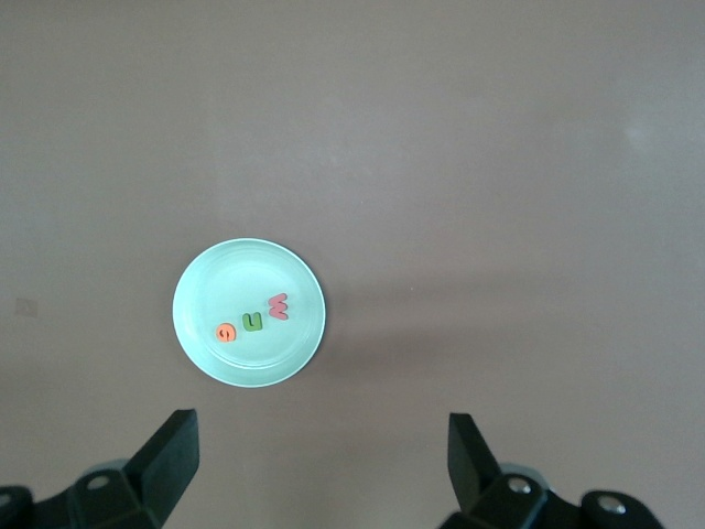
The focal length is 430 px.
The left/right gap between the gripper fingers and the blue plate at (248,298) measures 129 mm left.
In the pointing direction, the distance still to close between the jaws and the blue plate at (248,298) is 410 mm.
